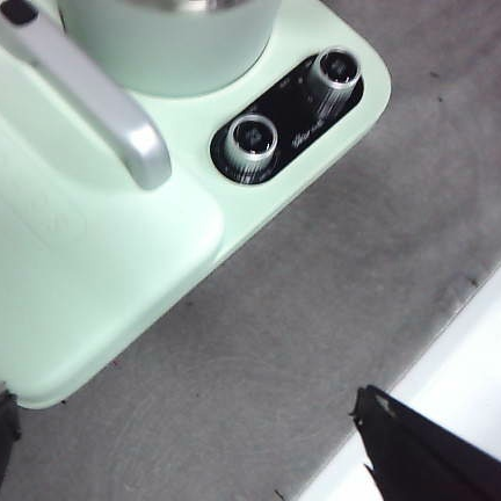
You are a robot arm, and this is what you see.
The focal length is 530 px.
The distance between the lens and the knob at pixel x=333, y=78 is 14.3 inches.
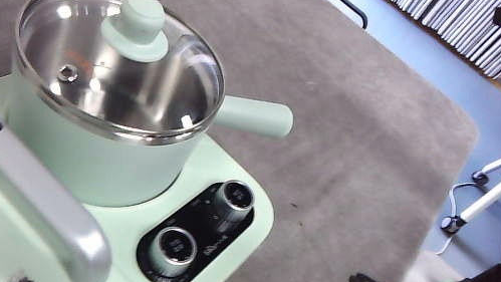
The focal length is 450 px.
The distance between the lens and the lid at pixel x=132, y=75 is 12.6 inches.
